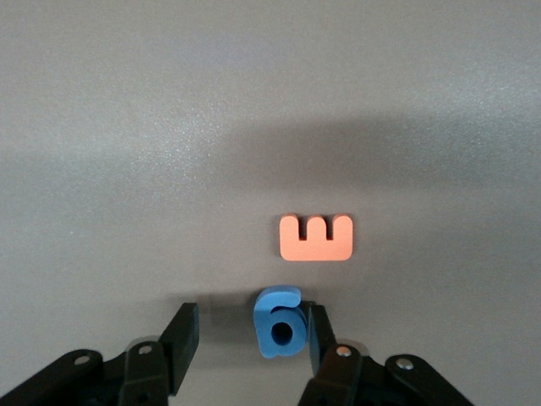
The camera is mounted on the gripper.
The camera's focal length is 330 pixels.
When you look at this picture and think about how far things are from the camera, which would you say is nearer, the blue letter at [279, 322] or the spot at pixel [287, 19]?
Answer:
The spot at pixel [287, 19]
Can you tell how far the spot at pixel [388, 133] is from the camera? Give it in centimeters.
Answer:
14.1 centimeters
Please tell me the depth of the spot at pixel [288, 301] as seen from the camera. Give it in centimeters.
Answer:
15.0 centimeters
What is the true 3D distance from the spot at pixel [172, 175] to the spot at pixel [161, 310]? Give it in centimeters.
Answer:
6.8 centimeters
